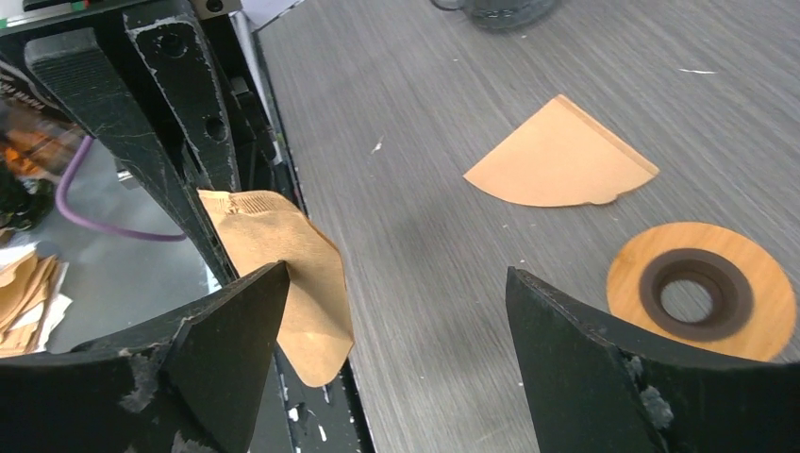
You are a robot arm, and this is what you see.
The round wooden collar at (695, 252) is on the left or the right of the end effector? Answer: right
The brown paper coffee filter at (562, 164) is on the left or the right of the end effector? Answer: right
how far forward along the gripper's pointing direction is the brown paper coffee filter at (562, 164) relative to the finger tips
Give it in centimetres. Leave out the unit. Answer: 18.2
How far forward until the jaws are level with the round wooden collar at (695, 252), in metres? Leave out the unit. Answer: 0.076
